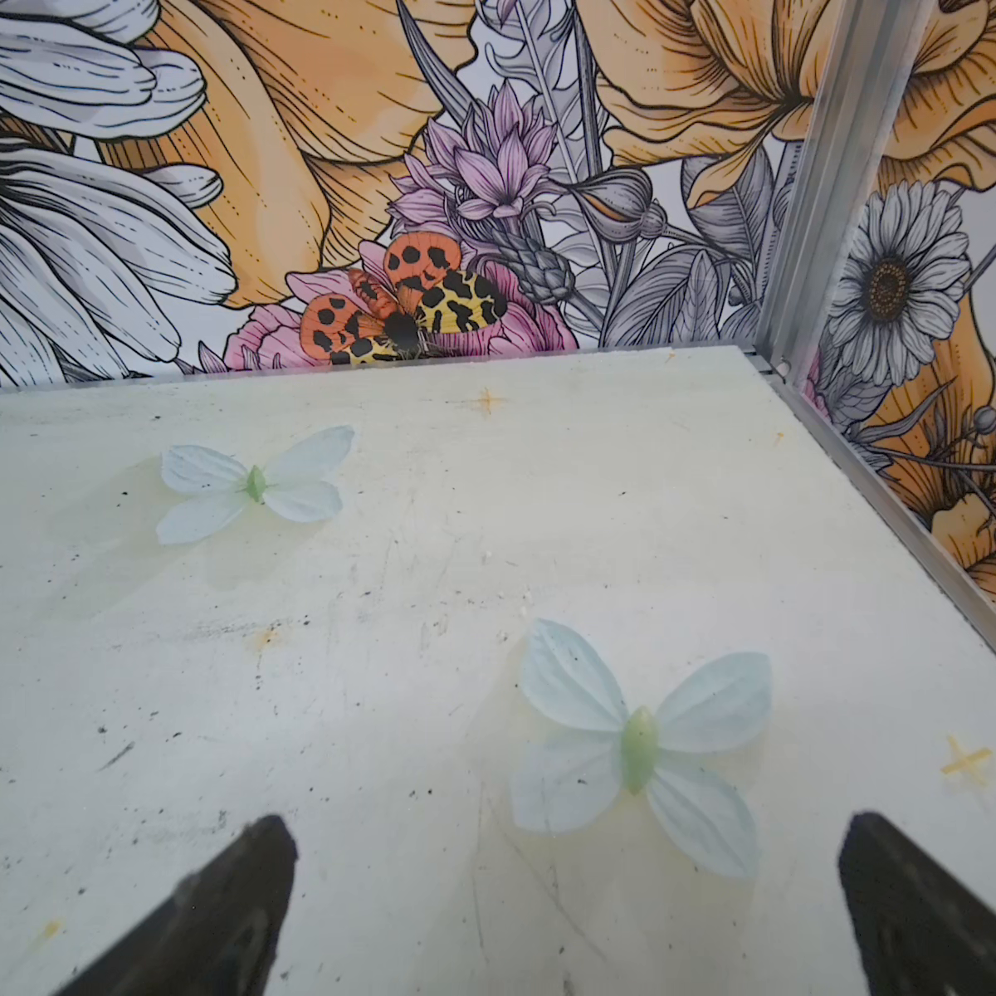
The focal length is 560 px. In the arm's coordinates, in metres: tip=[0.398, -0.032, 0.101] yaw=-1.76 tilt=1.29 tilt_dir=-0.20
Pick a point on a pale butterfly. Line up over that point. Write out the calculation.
Pale butterfly: at (637, 741)
Where the gripper would land: (555, 976)
Gap right in the image ≈ 0.031 m
Gap up in the image ≈ 0.068 m
Image right, in the arm's axes = (cos(yaw), sin(yaw)) = (cos(-1.76), sin(-1.76)) = (-0.188, -0.982)
Image up, in the arm's axes = (-sin(yaw), cos(yaw)) = (0.982, -0.188)
Move = gap right × image right + gap up × image up = 0.031 × (-0.188, -0.982) + 0.068 × (0.982, -0.188) = (0.061, -0.043) m
New position = tip + move = (0.398, -0.032) + (0.061, -0.043) = (0.459, -0.075) m
Distance to move = √(0.061² + (-0.043)²) = 0.075 m
Lined up before moving (within 0.02 m)? 0.075 ≥ 0.02, so no
